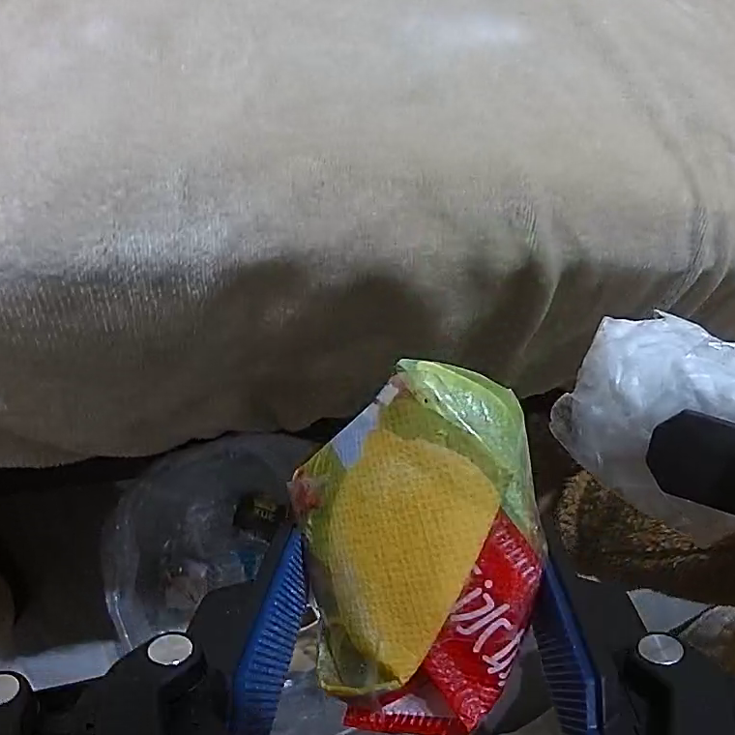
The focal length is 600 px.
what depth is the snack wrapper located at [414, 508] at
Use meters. Looks like 0.099 m.
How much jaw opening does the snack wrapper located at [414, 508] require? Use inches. Close to 1.7 in.
